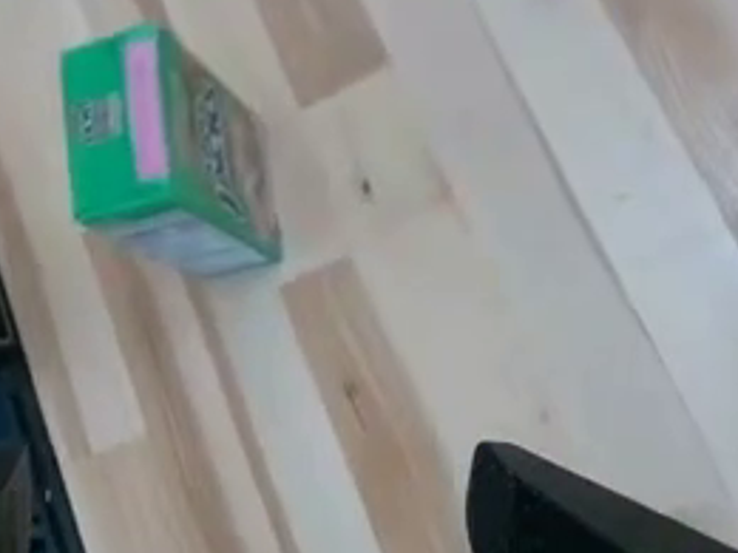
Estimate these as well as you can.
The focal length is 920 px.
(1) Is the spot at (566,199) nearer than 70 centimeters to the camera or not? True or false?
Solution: true
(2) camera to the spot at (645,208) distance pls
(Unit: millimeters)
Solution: 411 millimeters
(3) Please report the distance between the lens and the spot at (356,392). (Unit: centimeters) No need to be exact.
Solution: 42 centimeters
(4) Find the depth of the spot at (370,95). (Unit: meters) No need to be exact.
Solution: 0.45 meters
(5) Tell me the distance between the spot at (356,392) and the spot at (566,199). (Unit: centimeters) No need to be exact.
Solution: 12 centimeters
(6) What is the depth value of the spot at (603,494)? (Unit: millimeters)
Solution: 96 millimeters
